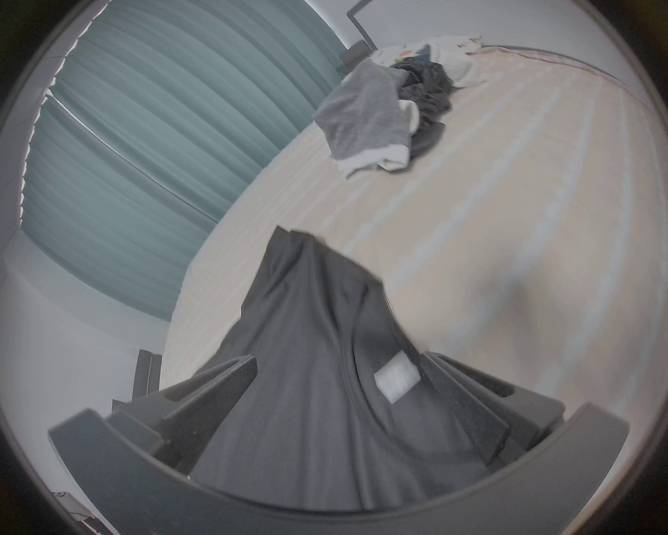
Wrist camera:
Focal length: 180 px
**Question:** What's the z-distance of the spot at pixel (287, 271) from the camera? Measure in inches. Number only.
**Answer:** 9.7

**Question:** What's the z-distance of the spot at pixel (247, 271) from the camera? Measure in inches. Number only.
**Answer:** 15.1

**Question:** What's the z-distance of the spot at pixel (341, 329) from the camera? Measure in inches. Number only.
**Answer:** 6.7

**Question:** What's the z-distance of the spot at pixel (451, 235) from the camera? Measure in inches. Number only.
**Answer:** 6.0

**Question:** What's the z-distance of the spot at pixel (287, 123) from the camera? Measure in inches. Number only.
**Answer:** 43.5

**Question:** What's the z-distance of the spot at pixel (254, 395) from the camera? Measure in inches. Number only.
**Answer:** 7.8

